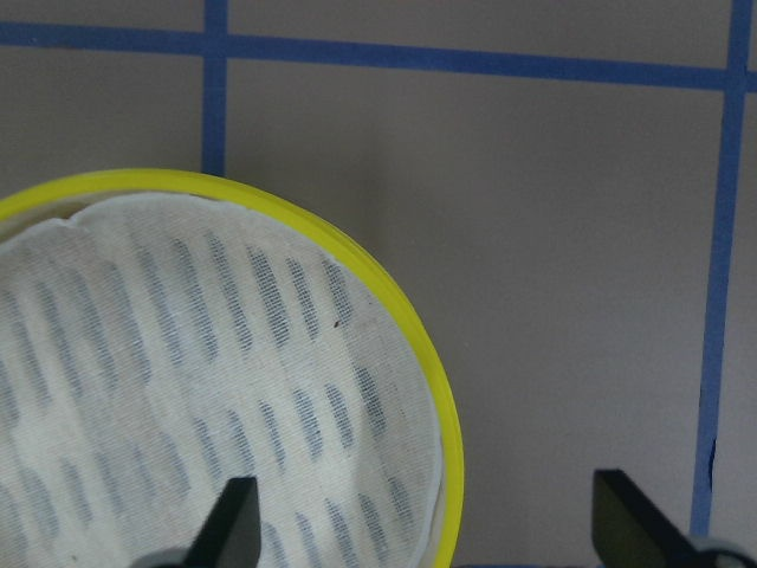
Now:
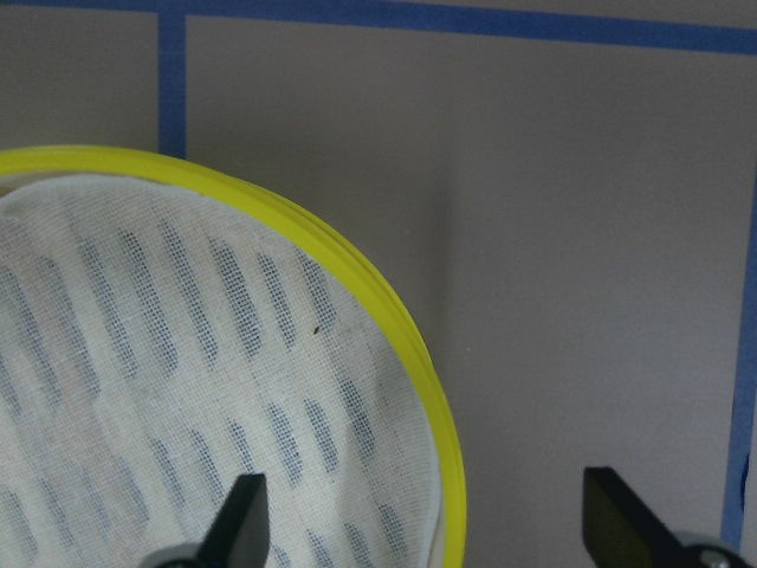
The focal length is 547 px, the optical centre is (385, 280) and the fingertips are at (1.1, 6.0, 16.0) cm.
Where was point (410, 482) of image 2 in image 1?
[416, 456]
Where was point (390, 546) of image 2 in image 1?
[398, 513]
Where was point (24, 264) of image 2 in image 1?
[90, 267]
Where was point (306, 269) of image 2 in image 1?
[329, 272]
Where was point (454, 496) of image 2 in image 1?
[454, 466]
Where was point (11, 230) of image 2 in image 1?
[80, 238]
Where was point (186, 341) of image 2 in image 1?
[226, 333]
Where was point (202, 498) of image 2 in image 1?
[237, 470]
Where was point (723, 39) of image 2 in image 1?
[686, 77]
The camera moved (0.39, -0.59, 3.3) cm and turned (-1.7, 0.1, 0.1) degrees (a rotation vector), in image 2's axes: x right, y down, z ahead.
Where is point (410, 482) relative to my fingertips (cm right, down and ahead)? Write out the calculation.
Same point in image 1: (416, 456)
Lens distortion: small
Corrected for the turn = (416, 456) rotated by (1.7, -0.1, -0.1) degrees = (415, 438)
Shift in y = 438 − 482 = -44 px
Pixels from centre = 438 − 280 = 158 px
Depth = (focal length × move down − pixels from centre × move ahead) ÷ shift = (547 × (-0.59) − 158 × 3.3) ÷ (-44) = (-322.73 − 521.4) ÷ (-44) = -844.13 ÷ (-44) = 19.2 cm
Right of the camera = (x − centre x) × depth ÷ focal length = (410 − 385) × 19.2 ÷ 547 = 0.9 cm
Down from the camera = (y − centre y) × depth ÷ focal length = (482 − 280) × 19.2 ÷ 547 = 7.1 cm
Offset = (right, down, depth) − fingertips = (0.9, 7.1, 19.2) − (1.1, 6.0, 16.0) = (-0.2, 1.1, 3.2) cm
Between the fingers? no
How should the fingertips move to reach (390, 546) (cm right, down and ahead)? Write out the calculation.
Same point in image 1: (398, 513)
Lens distortion: small
Corrected for the turn = (398, 513) rotated by (1.7, -0.1, -0.1) degrees = (397, 494)
Shift in y = 494 − 546 = -52 px
Pixels from centre = 494 − 280 = 214 px
Depth = (focal length × move down − pixels from centre × move ahead) ÷ shift = (547 × (-0.59) − 214 × 3.3) ÷ (-52) = (-322.73 − 706.2) ÷ (-52) = -1028.93 ÷ (-52) = 19.8 cm
Right of the camera = (x − centre x) × depth ÷ focal length = (390 − 385) × 19.8 ÷ 547 = 0.2 cm
Down from the camera = (y − centre y) × depth ÷ focal length = (546 − 280) × 19.8 ÷ 547 = 9.6 cm
Offset = (right, down, depth) − fingertips = (0.2, 9.6, 19.8) − (1.1, 6.0, 16.0) = (-0.9, 3.6, 3.8) cm
Between the fingers? no
